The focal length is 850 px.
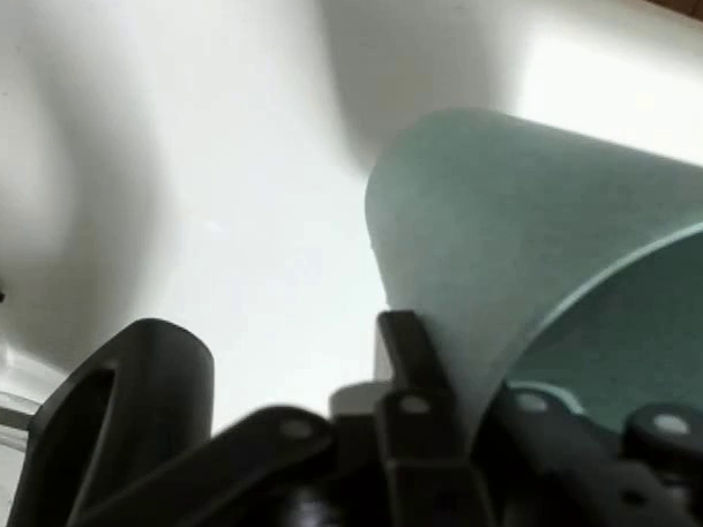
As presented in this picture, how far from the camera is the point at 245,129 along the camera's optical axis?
270mm

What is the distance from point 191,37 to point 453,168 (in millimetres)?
108

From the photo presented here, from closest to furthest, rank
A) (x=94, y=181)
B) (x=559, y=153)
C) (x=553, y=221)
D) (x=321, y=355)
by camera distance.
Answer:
(x=553, y=221) < (x=559, y=153) < (x=94, y=181) < (x=321, y=355)

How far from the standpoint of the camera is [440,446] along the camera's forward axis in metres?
0.115

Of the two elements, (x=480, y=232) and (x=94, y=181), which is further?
(x=94, y=181)

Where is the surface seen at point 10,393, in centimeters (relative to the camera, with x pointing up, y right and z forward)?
(-4.6, -12.1, 29.1)

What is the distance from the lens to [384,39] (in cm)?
26.6

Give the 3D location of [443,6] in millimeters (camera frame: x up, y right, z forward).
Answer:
(79, 28, 265)

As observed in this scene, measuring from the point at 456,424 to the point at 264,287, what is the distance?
0.575ft

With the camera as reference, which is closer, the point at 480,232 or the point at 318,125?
the point at 480,232

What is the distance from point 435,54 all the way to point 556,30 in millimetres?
39

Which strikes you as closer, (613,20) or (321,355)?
(613,20)

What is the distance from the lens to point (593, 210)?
14.5 centimetres

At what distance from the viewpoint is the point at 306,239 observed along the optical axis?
28.9 cm

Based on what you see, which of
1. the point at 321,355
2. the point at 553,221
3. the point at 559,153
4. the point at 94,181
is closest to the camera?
the point at 553,221

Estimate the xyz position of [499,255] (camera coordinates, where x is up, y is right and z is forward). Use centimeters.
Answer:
(0.1, 2.5, 15.0)

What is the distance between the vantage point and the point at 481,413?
5.17 inches

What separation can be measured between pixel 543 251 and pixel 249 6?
150mm

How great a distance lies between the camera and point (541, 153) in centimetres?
18.0

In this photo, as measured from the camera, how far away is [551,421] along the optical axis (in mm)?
127

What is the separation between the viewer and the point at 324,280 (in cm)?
29.6

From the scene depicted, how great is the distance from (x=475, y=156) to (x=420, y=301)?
4.1 centimetres
